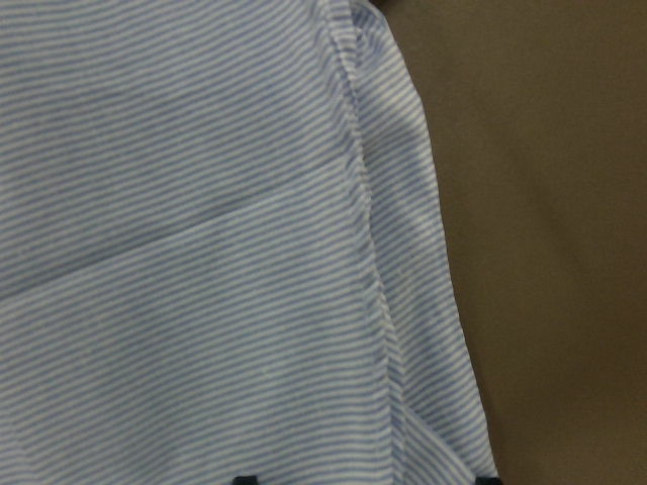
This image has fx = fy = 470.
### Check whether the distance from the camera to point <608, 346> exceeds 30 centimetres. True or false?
false

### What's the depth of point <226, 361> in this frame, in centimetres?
Estimated at 14 centimetres.

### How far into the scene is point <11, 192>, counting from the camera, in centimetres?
That's 13 centimetres.

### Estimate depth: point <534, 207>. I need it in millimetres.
I'd estimate 151 millimetres.

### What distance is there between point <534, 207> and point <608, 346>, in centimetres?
I get 5 centimetres.

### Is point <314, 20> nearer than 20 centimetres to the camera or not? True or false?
true

